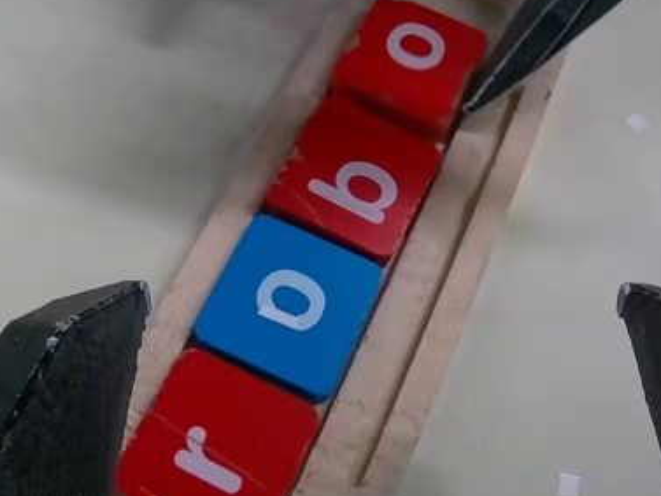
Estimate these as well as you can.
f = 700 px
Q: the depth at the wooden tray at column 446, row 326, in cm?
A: 14.9
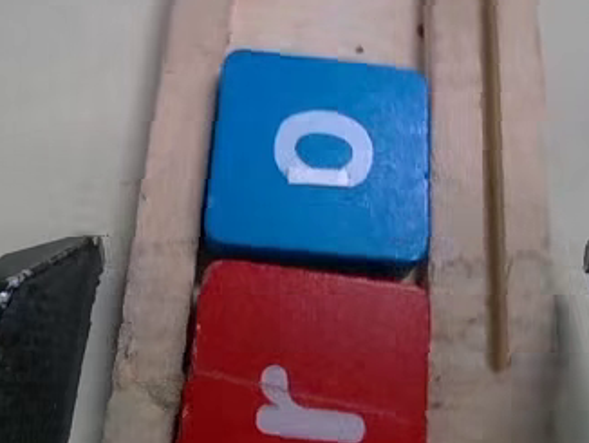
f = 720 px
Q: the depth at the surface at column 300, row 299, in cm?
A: 9.4
